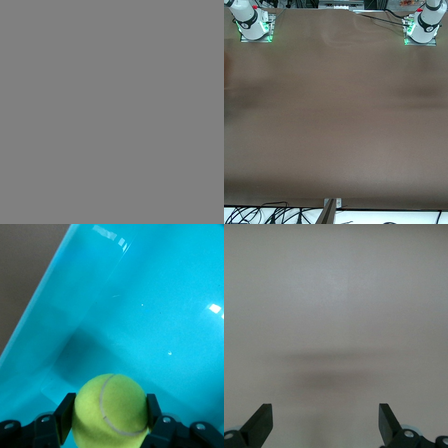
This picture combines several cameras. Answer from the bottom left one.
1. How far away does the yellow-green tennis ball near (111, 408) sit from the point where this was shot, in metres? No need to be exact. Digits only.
0.12
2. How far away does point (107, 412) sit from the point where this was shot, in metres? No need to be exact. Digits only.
0.12
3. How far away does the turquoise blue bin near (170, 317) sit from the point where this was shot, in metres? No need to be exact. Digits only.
0.20
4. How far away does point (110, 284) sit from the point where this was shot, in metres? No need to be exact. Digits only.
0.21
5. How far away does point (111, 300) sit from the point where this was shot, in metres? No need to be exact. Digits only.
0.21
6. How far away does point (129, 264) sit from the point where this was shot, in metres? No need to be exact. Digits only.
0.20
